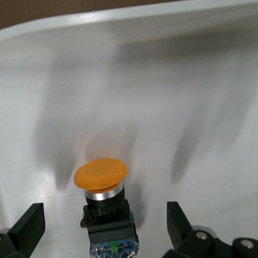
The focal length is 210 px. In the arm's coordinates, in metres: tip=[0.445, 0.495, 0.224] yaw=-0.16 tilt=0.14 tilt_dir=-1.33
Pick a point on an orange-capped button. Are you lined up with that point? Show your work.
Orange-capped button: pixel (102, 187)
Spot straight below the gripper: (106, 205)
Gap right in the image ≈ -0.002 m
Gap up in the image ≈ 0.030 m
Image right, in the arm's axes = (cos(yaw), sin(yaw)) = (cos(-0.16), sin(-0.16)) = (0.987, -0.159)
Image up, in the arm's axes = (-sin(yaw), cos(yaw)) = (0.159, 0.987)
Move = gap right × image right + gap up × image up = -0.002 × (0.987, -0.159) + 0.030 × (0.159, 0.987) = (0.003, 0.030) m
Goal = tip + move = (0.445, 0.495) + (0.003, 0.030) = (0.448, 0.525) m
Distance to move = √(0.003² + 0.030²) = 0.030 m
Lined up (within 0.02 m)? 0.030 ≥ 0.02, so no
